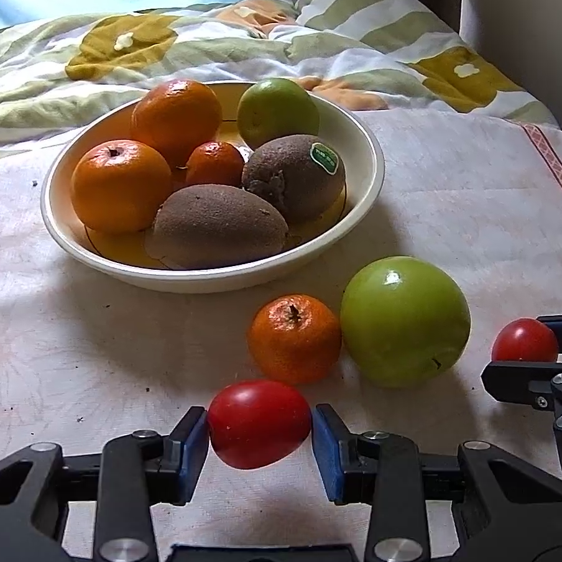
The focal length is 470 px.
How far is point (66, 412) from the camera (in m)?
0.20
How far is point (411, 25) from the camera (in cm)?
84.3
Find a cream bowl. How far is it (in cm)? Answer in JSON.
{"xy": [342, 131], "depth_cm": 27.9}
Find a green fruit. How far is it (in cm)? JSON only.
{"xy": [273, 109], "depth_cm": 26.0}
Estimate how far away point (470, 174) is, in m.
0.29
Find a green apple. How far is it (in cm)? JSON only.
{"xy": [405, 314], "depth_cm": 16.9}
